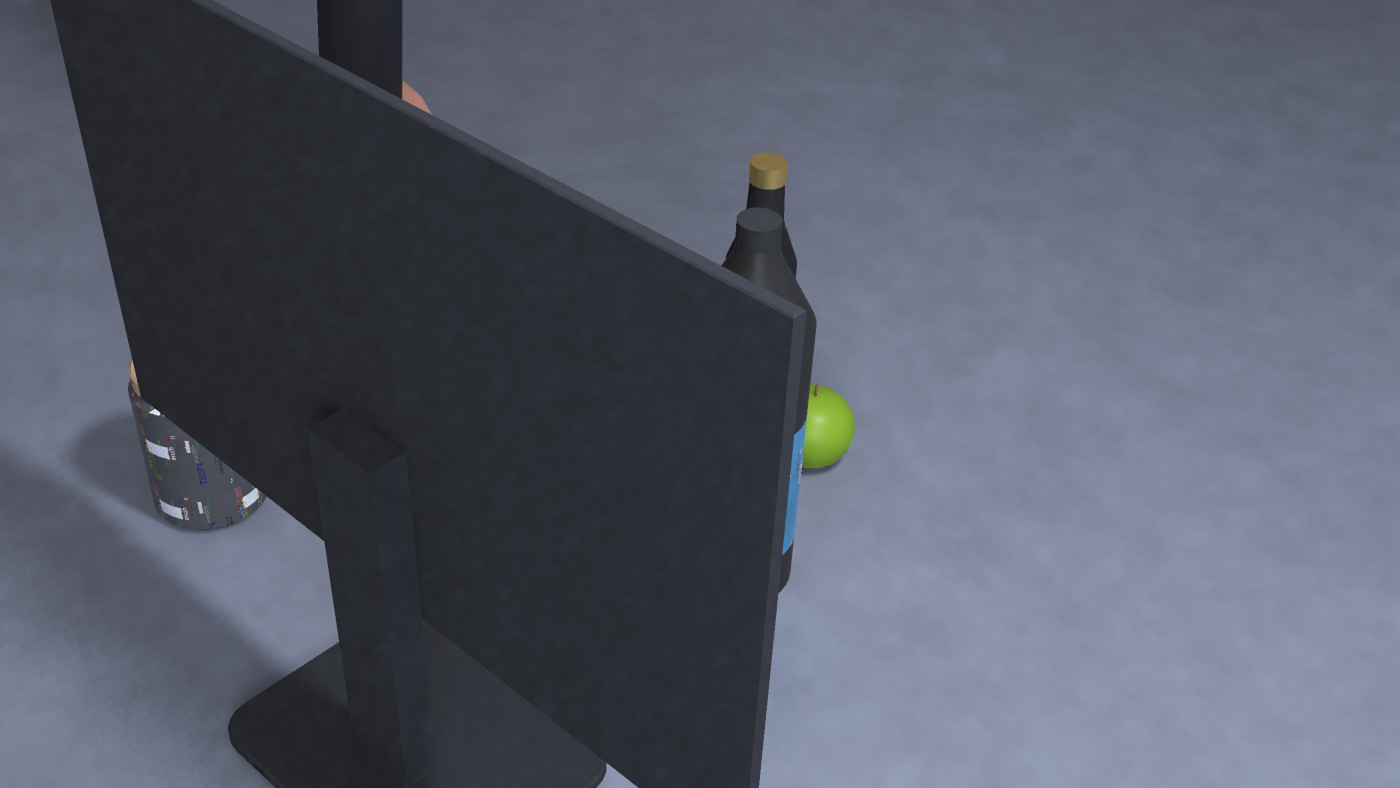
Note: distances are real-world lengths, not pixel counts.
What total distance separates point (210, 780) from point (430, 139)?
0.520 meters

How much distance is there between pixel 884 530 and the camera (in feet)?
4.032

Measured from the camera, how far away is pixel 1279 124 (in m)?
1.822

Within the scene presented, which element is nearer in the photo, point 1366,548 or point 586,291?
point 586,291

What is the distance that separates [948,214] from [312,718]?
2.905 feet

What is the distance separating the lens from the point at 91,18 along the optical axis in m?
0.882

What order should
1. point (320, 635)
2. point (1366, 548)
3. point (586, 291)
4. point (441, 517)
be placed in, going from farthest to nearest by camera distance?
point (1366, 548) > point (320, 635) > point (441, 517) > point (586, 291)

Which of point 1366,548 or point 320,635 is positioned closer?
point 320,635

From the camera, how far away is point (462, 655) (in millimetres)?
1092

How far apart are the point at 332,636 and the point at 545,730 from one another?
18.5 centimetres

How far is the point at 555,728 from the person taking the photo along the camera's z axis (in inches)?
41.06

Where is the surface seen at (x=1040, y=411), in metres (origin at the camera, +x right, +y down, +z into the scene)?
(0.301, 0.015, 1.361)

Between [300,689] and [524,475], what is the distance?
378mm

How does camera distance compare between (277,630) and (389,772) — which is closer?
(389,772)

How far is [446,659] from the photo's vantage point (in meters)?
1.088

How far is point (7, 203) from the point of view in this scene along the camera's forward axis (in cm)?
156.7

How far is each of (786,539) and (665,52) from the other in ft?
3.096

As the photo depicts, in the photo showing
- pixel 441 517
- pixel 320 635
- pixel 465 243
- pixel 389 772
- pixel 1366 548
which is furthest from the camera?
pixel 1366 548

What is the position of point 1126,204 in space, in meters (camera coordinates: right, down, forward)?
(0.459, -0.204, 1.657)

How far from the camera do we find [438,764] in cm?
101.5

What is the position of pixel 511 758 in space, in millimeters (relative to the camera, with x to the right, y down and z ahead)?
(-125, 242, 1021)

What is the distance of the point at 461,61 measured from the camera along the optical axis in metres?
1.867

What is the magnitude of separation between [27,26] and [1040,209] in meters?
1.245
